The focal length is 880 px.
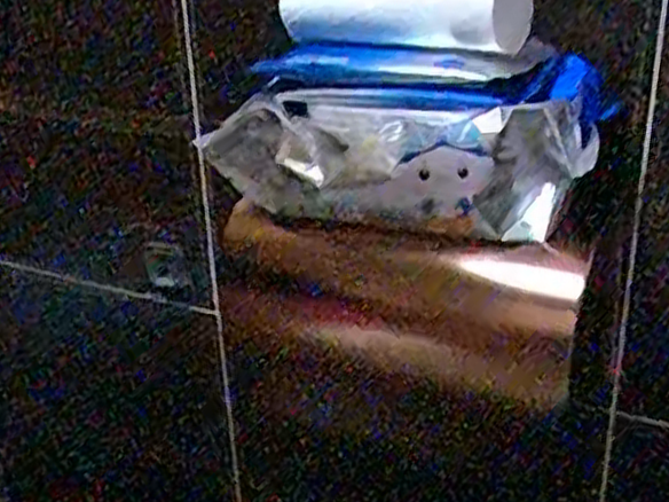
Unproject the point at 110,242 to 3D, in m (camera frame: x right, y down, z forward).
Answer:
(-0.174, -0.007, 0.695)

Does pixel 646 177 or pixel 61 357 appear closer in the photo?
pixel 646 177

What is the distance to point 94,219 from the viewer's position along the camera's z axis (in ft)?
2.274

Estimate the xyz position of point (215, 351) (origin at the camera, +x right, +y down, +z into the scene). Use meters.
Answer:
(-0.093, 0.079, 0.695)

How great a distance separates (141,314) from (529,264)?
0.375 meters

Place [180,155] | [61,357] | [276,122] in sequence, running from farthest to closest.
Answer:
[61,357], [180,155], [276,122]

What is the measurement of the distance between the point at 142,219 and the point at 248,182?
221 mm

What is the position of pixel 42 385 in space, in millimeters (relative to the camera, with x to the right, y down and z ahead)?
(-234, 108, 718)

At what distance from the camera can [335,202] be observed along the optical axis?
17.97 inches

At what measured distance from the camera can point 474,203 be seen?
1.354ft

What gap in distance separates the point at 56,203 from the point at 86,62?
0.376 ft

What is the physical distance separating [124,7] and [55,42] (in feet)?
0.237

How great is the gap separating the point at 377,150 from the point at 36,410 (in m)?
0.432

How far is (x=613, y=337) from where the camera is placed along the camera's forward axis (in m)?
0.568

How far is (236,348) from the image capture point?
0.684m

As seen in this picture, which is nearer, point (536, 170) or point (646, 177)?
point (536, 170)

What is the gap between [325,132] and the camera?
17.79 inches

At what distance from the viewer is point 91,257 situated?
27.64 inches

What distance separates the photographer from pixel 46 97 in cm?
67.4

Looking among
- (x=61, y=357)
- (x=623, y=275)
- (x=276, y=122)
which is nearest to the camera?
(x=276, y=122)

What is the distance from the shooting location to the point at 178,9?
0.594 m

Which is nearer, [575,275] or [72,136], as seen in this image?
[575,275]

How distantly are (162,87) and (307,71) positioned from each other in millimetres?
177
